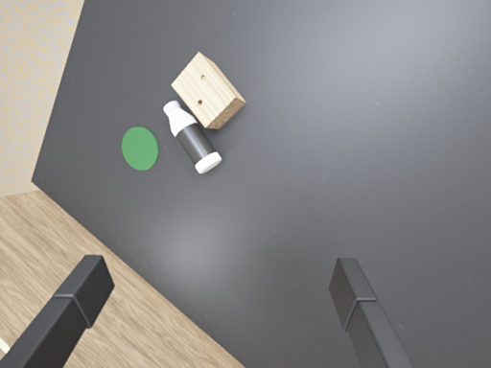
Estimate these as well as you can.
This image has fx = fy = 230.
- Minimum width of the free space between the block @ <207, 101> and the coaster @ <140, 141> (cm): 12.0 cm
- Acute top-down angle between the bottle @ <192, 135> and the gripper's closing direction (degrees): 54°
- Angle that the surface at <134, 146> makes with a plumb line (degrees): 90°
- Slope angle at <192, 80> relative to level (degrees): 0°
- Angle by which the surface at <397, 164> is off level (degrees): 0°
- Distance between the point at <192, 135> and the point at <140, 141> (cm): 15.4 cm
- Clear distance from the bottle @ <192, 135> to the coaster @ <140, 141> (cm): 6.3 cm
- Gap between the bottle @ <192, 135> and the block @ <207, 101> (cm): 1.8 cm
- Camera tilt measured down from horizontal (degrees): 70°
